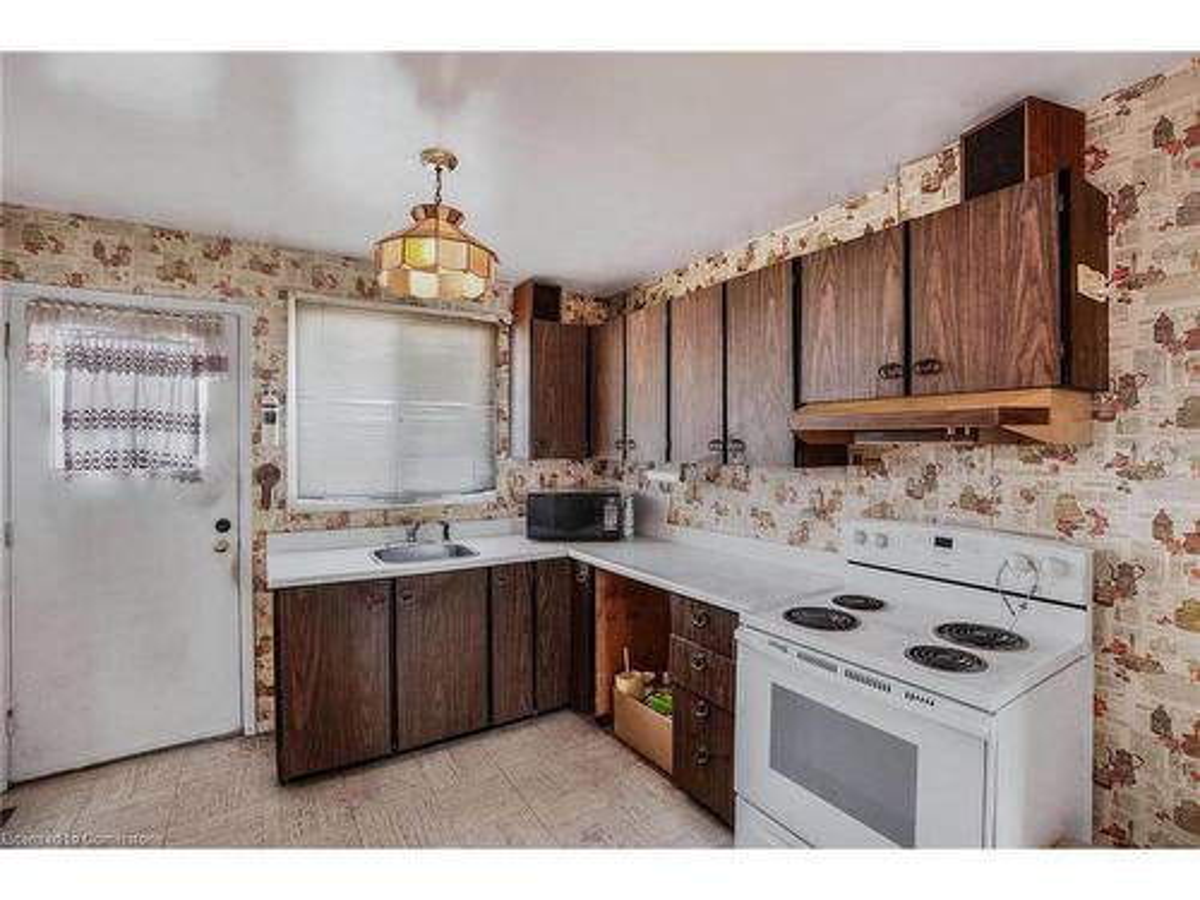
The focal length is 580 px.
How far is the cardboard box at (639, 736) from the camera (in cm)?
257.6
